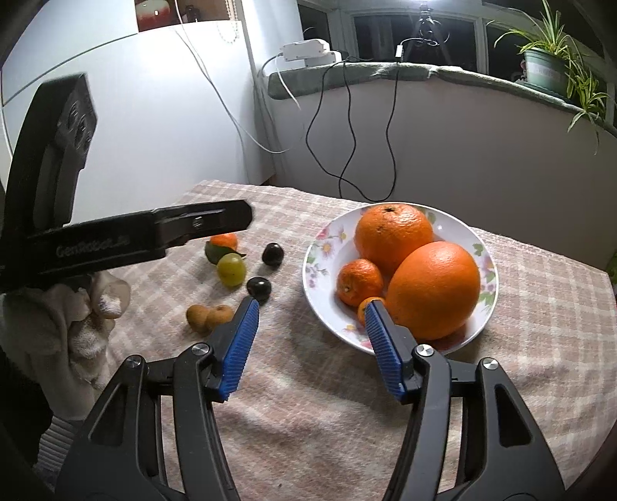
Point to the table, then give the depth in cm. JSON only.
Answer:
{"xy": [308, 404], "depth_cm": 14.6}

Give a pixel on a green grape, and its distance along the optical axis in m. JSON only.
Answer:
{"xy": [231, 269], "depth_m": 0.237}

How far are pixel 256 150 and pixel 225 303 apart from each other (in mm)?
552

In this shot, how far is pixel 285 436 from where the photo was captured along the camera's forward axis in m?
0.126

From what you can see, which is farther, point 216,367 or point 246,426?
point 246,426

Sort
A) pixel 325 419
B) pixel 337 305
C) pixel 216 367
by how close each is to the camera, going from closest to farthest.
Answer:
1. pixel 216 367
2. pixel 325 419
3. pixel 337 305

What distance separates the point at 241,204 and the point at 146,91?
0.445 metres

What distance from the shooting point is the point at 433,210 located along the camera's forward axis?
0.243m

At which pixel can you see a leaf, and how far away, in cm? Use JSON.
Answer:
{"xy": [214, 253], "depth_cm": 26.2}

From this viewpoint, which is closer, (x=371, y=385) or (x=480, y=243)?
(x=371, y=385)

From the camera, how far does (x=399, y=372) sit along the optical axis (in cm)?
6.7

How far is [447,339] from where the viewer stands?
0.138 meters

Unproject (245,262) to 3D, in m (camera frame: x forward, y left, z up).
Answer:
(0.276, 0.077, -0.023)

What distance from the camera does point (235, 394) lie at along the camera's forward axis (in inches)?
6.14

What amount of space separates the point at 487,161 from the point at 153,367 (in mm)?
619

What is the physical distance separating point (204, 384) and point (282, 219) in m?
0.280

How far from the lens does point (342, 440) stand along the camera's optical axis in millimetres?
118

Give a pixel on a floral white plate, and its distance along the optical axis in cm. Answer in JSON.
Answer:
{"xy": [319, 265], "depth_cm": 21.8}

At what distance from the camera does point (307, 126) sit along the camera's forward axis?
1.890ft

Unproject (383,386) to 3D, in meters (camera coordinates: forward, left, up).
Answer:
(0.149, -0.055, -0.108)

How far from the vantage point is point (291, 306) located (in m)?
0.221
